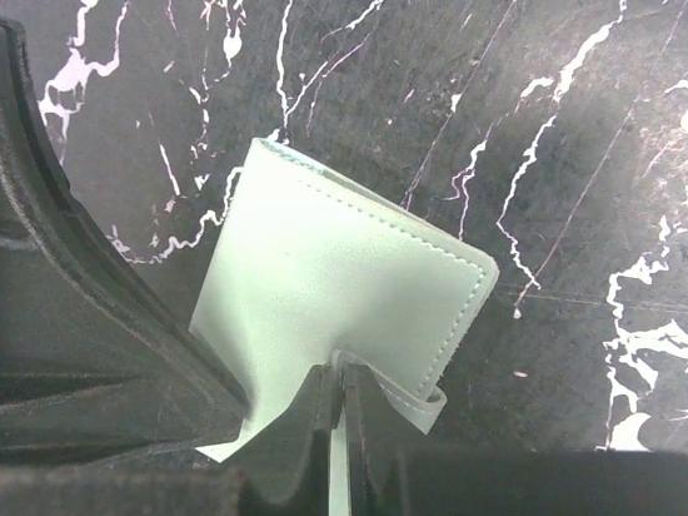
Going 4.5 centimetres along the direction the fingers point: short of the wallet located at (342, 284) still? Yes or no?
no
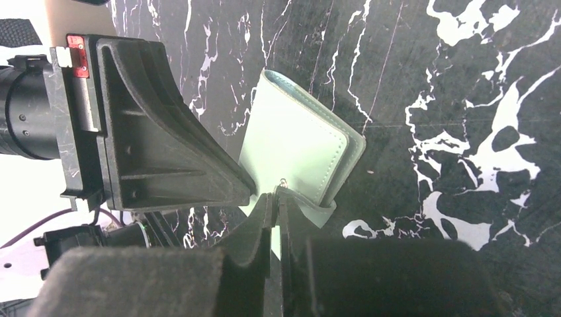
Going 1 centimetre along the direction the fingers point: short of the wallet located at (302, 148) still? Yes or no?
yes
